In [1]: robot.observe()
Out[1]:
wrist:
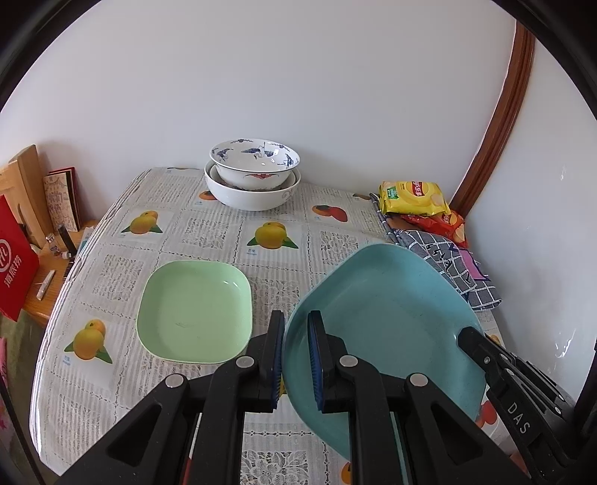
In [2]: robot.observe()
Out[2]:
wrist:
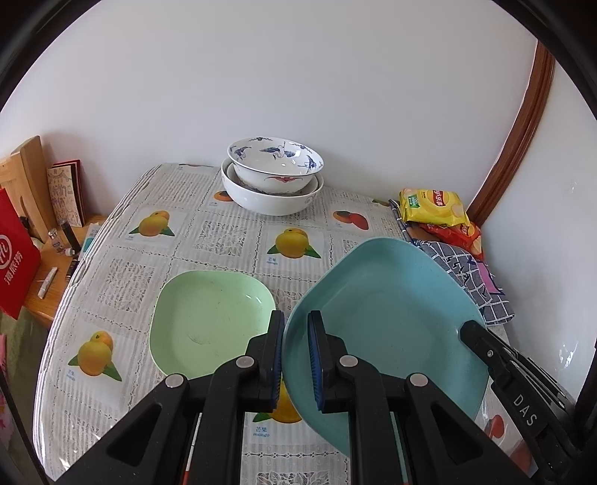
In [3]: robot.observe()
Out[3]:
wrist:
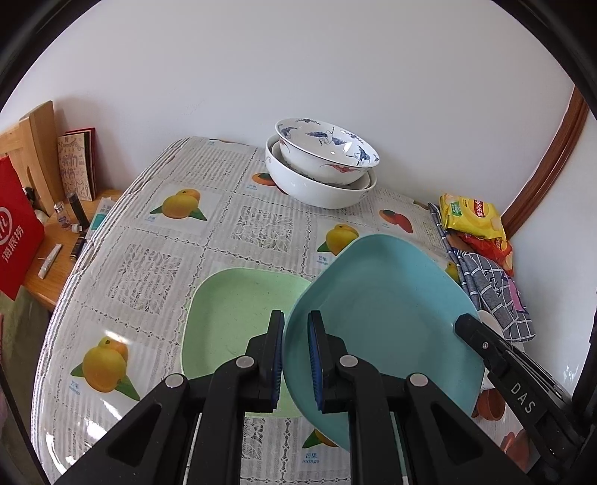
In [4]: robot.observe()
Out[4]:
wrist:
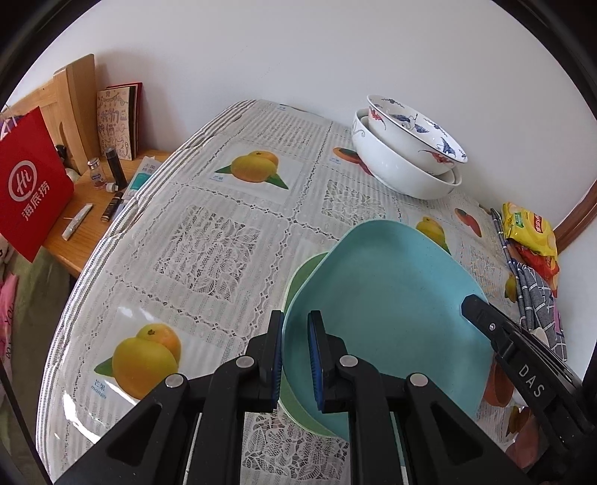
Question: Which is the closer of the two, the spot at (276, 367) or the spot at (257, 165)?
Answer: The spot at (276, 367)

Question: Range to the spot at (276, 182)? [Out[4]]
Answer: 10.1 in

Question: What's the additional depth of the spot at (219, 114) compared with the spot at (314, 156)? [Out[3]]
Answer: 4.3 in

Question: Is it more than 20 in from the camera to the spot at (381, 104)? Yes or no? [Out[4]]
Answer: No

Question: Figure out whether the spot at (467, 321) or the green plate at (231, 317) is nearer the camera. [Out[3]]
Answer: The spot at (467, 321)

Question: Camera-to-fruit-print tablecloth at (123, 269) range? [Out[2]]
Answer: 10.8 in

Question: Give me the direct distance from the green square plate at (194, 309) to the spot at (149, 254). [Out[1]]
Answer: 5.3 in

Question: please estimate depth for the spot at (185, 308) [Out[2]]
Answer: 10.3 in

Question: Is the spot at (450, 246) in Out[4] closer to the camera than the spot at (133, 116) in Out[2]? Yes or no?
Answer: Yes

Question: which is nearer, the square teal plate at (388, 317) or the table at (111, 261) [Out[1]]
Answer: The square teal plate

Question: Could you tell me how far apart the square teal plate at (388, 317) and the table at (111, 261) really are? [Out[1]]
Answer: 15.6 in

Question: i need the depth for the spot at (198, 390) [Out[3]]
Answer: 2.6 in

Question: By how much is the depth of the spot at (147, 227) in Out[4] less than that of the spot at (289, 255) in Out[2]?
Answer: 7.1 in

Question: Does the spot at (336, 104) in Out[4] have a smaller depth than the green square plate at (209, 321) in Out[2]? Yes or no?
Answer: No

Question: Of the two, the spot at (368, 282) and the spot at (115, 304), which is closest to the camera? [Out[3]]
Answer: The spot at (368, 282)

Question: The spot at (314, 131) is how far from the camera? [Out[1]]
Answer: 19.5 in

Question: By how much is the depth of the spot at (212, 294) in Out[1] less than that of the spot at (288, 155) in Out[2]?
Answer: 6.7 in

